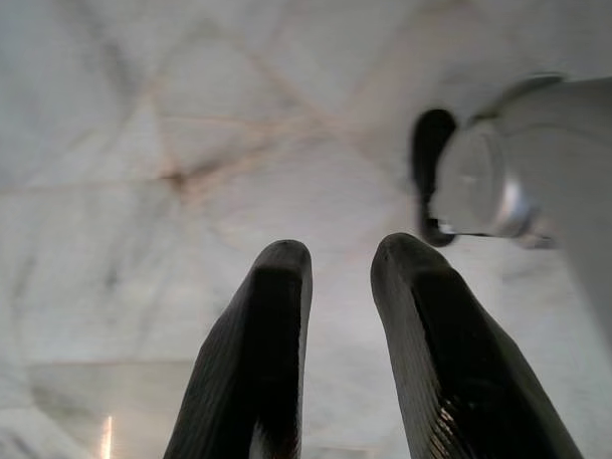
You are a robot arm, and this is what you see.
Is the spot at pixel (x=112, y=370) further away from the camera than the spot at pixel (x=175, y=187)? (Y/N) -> Y
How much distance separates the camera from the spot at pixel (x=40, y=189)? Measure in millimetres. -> Roughly 781 millimetres.
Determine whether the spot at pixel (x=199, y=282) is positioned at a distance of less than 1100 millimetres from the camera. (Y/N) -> Y
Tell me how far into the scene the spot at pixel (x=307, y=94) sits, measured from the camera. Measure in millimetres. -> 611 millimetres.
